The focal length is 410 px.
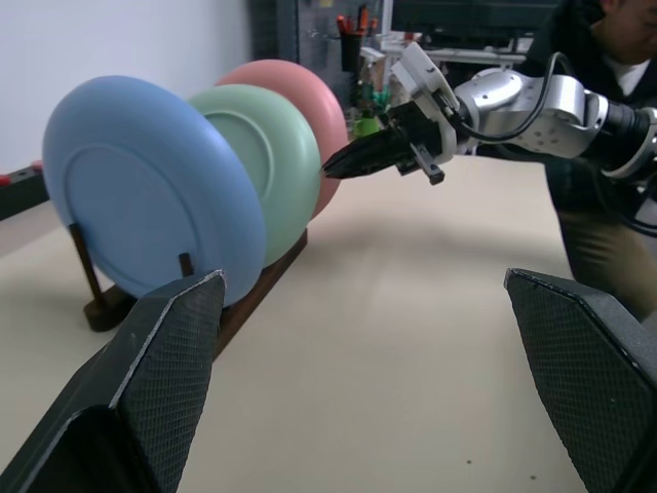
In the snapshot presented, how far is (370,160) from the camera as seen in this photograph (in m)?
0.372

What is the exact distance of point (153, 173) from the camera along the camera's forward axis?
243 mm

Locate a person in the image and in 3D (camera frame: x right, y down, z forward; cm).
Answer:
(606,63), at (61.1, -40.9, 88.1)

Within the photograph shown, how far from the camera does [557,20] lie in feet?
2.966

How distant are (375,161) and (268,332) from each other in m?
0.181

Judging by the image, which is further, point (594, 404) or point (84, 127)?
point (84, 127)

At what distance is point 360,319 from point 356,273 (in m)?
0.070

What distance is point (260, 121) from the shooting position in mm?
337

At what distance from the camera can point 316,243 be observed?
0.472 metres

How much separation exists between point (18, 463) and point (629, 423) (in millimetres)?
86

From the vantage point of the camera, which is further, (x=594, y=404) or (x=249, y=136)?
(x=249, y=136)

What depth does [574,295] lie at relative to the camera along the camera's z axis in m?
0.075

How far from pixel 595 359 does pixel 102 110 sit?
0.870ft

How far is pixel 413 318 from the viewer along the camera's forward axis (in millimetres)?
362

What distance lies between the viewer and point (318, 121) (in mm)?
382

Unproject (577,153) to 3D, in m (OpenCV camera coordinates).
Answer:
(0.237, -0.090, 0.382)

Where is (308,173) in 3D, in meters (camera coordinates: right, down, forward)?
(-0.018, -0.065, 0.352)

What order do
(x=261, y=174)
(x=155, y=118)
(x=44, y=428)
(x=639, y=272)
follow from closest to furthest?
(x=44, y=428) < (x=155, y=118) < (x=261, y=174) < (x=639, y=272)
